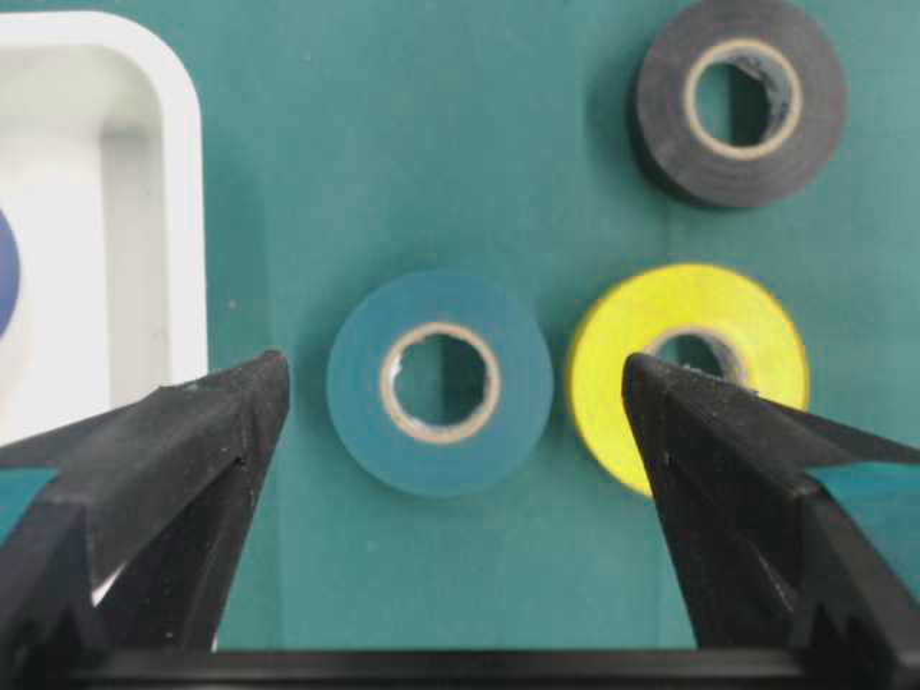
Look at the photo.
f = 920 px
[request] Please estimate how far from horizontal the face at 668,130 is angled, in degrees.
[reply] approximately 2 degrees
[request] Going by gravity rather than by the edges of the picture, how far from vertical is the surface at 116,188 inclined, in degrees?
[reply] approximately 90 degrees
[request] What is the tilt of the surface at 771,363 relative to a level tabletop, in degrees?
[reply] approximately 2 degrees
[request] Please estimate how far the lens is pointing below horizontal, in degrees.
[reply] approximately 89 degrees
